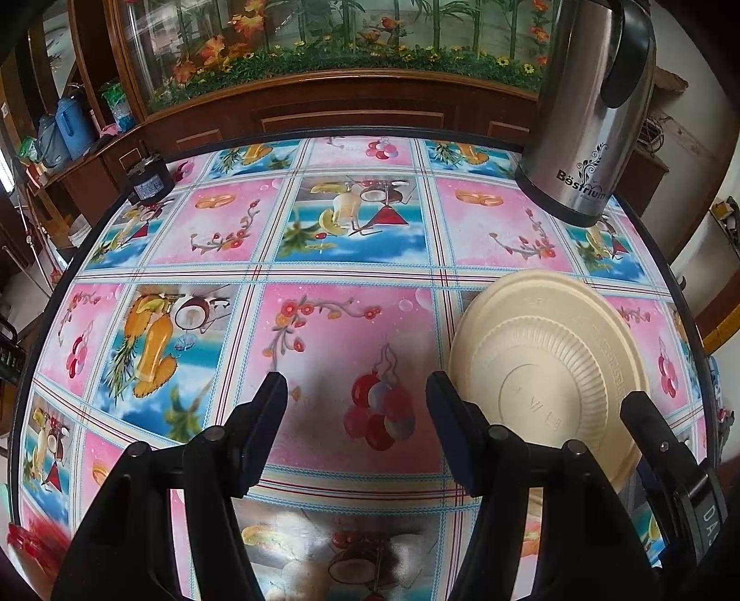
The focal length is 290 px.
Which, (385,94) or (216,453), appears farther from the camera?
(385,94)

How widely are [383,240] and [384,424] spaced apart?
14.6 cm

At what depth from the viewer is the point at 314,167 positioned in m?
0.304

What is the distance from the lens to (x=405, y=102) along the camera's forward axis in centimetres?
82.0

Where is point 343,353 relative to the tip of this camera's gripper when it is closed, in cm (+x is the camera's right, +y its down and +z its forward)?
(-0.7, -0.3, 4.8)

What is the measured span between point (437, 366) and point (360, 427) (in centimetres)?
6.0

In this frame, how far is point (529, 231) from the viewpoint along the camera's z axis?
23.6 cm

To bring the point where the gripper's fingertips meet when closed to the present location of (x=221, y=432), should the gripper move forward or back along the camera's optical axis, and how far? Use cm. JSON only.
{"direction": "back", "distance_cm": 5.7}

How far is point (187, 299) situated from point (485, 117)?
44.22 inches

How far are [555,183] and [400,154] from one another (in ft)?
0.614

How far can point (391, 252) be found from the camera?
0.225 m

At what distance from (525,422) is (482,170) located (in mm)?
287

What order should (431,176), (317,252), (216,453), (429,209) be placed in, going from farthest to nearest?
(431,176) > (429,209) > (317,252) > (216,453)

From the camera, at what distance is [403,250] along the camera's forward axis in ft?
0.737

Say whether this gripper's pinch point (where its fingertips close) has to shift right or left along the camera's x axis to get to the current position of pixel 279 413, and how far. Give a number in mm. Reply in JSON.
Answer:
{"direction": "left", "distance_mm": 29}

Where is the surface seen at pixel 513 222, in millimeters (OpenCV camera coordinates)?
(156, -80, 244)

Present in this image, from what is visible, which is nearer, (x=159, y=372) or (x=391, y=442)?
(x=391, y=442)

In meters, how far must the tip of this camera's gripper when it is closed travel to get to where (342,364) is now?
0.044

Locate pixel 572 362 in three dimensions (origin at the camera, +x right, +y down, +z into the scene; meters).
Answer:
(0.150, 0.041, 0.153)

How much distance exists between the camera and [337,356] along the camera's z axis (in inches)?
6.96

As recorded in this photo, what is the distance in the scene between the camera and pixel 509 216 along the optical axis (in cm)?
24.8

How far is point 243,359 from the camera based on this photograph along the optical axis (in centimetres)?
17.7

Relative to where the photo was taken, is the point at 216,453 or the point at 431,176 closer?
the point at 216,453

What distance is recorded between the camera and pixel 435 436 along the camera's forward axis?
145mm

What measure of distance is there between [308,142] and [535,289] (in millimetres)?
329

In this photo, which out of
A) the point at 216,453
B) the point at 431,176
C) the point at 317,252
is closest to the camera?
the point at 216,453

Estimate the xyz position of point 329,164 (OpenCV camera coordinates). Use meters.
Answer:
(-0.030, -0.161, 0.305)
